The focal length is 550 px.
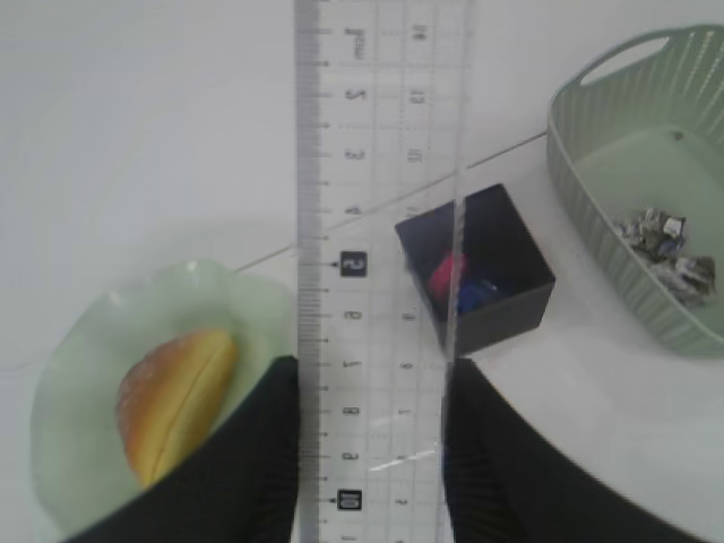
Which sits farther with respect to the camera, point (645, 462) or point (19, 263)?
point (19, 263)

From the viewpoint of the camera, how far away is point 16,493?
43.7cm

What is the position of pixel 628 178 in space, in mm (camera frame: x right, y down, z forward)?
(207, -59, 437)

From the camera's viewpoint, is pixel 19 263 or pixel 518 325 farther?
pixel 19 263

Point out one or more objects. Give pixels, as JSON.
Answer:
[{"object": "clear flat plastic ruler", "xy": [379, 226]}]

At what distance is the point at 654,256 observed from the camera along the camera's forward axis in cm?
39.5

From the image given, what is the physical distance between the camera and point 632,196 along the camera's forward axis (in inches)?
16.95

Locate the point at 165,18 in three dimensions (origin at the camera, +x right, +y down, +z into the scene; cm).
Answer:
(-21.0, -25.1, 59.9)

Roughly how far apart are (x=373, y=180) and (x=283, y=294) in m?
0.312

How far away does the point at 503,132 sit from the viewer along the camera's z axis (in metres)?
0.473

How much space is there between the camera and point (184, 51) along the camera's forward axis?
0.576 m

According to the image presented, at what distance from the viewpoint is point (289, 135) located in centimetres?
51.4

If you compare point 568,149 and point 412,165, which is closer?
point 412,165

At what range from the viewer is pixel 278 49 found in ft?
1.817

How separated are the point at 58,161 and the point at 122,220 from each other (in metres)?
0.108

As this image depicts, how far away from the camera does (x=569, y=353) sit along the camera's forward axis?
1.306 feet

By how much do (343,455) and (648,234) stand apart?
0.353 m
